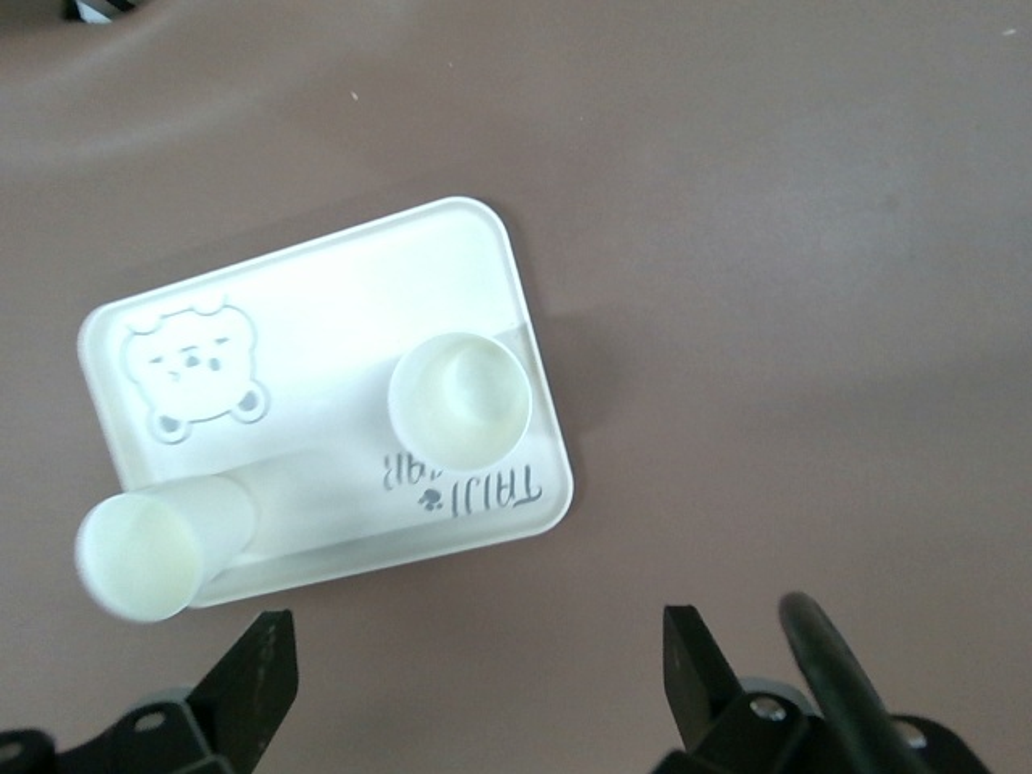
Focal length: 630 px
**Question:** Pick the nearer of the cup at x=152, y=544 and the tray.
**Answer:** That's the cup.

**Question:** How wide is the tray, so I know how far to open the claw? Give it in mm.
**Answer:** Probably around 224 millimetres.

**Question:** Tell me how wide the cup at x=152, y=544 is. Give it in mm.
**Answer:** roughly 70 millimetres

